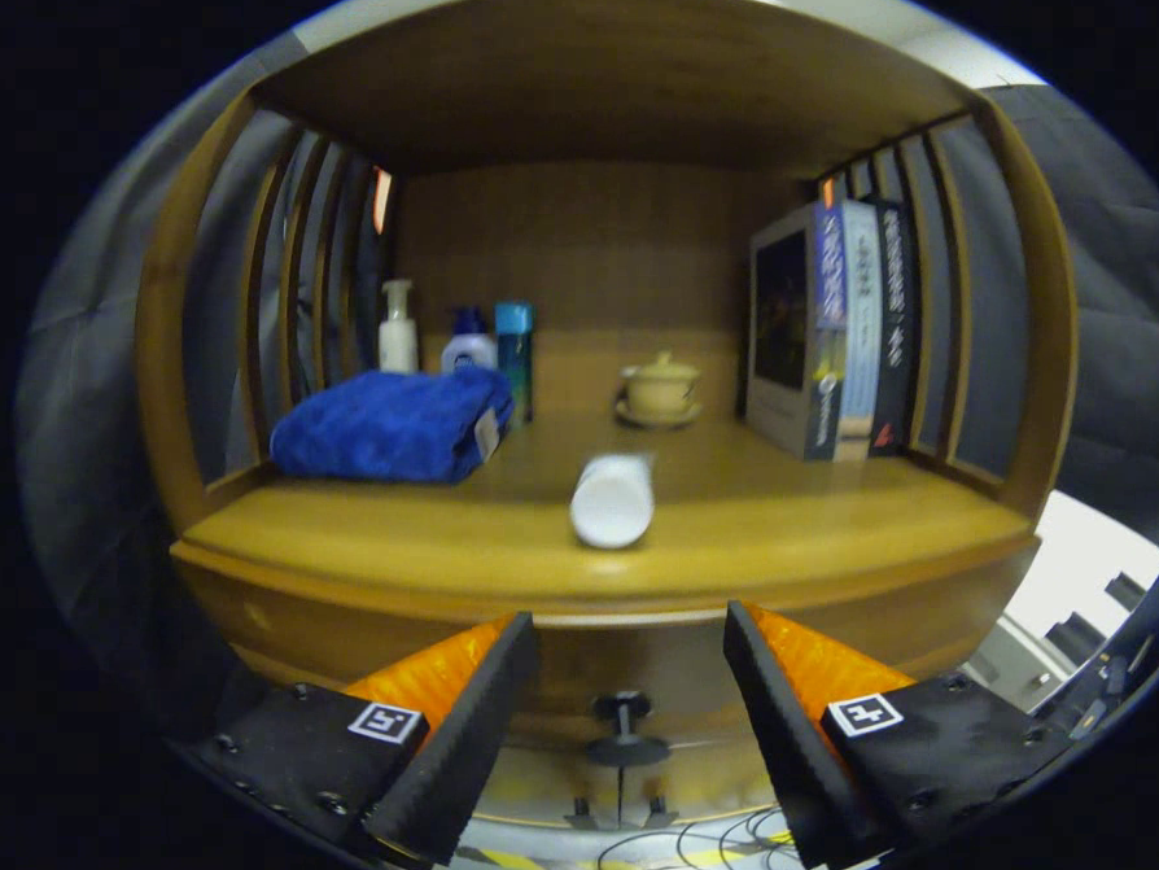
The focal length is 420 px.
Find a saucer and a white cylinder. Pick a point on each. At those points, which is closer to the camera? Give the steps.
Saucer: at (659, 422), depth ~ 42.9 cm
White cylinder: at (611, 498), depth ~ 19.4 cm
Comparison: 19.4 < 42.9
Answer: white cylinder
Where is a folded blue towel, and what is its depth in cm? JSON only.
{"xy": [390, 425], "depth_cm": 25.8}
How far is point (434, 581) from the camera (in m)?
0.17
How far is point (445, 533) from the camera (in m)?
0.21
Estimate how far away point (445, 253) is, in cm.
43.9
